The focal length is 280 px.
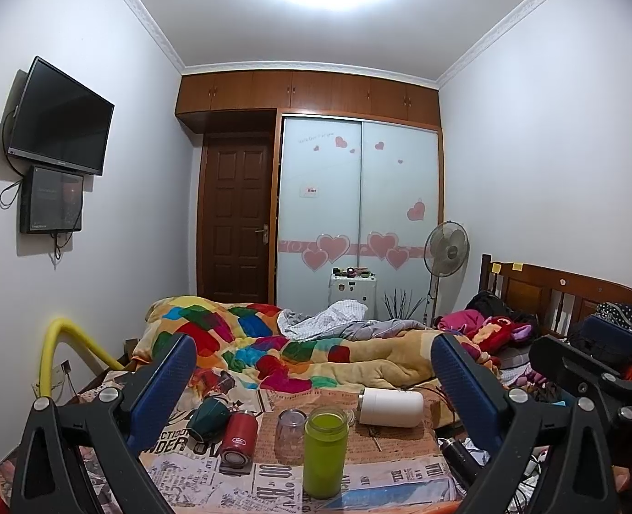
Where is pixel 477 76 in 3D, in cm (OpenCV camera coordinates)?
(128.2, -142.3, 161.7)

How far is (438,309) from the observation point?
97.27 inches

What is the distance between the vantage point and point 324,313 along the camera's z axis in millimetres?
1375

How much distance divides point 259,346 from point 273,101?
2.146 metres

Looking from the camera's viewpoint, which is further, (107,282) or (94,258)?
(107,282)

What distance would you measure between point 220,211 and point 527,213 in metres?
2.889

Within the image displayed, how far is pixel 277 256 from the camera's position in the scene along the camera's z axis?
8.083ft

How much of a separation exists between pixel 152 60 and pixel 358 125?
1917 millimetres

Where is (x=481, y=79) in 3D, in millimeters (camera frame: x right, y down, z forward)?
(1285, -1373, 1574)

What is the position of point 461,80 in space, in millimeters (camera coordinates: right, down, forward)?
(1275, -1535, 1857)

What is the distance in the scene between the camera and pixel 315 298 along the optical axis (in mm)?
2501

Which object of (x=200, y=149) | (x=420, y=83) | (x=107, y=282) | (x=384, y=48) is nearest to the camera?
(x=107, y=282)

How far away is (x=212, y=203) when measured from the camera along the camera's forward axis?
2986 millimetres

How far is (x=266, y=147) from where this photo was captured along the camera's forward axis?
2951 mm

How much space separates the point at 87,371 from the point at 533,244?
268.8cm

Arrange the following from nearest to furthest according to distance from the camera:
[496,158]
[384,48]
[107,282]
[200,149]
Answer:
1. [107,282]
2. [496,158]
3. [384,48]
4. [200,149]

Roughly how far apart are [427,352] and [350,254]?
1638 millimetres

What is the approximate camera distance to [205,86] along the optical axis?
7.251 ft

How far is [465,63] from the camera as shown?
1721 millimetres

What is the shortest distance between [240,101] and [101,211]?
1.595 metres

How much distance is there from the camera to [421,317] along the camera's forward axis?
93.35 inches

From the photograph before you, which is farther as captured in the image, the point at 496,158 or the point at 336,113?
the point at 336,113

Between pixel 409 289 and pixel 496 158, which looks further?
pixel 409 289
